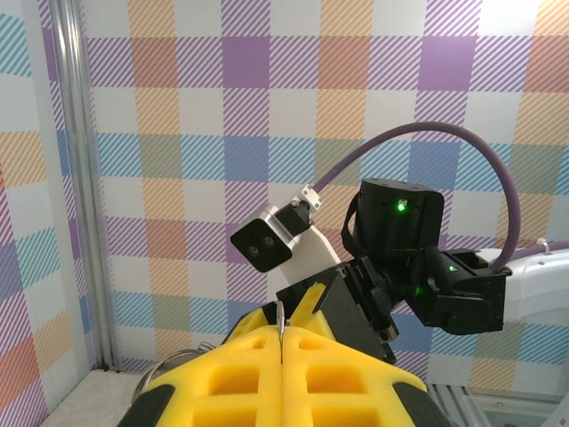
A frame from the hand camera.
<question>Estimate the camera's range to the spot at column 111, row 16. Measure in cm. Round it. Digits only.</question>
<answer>64</answer>
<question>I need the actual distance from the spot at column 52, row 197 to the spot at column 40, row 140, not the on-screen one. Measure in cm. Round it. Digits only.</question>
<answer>11</answer>
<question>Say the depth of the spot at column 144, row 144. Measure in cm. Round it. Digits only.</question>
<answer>70</answer>
